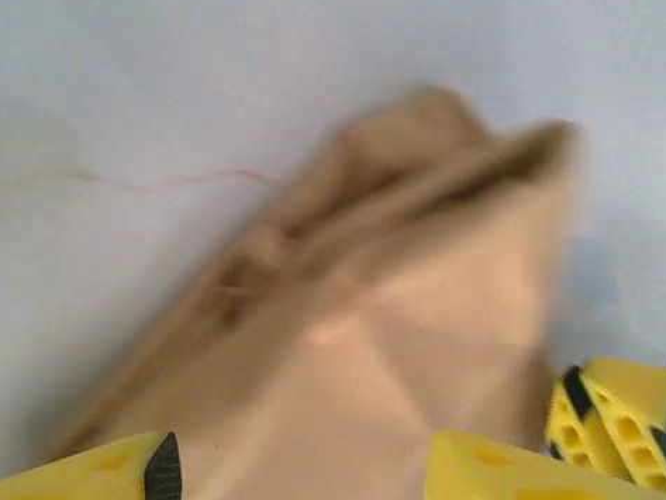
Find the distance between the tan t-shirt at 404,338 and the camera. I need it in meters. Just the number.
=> 0.182
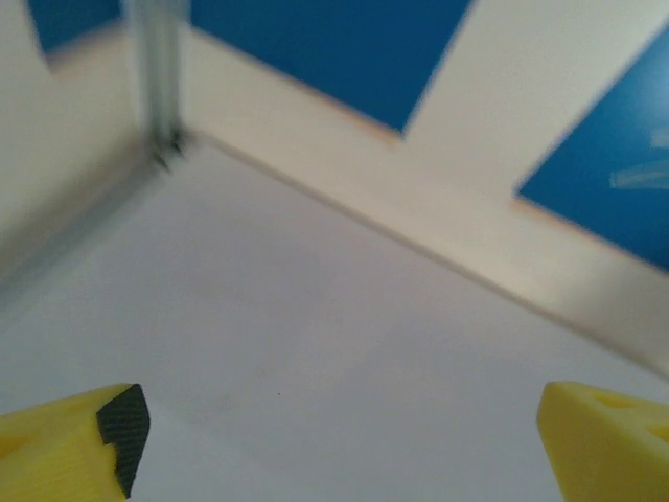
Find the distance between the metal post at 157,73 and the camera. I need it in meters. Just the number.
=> 0.449
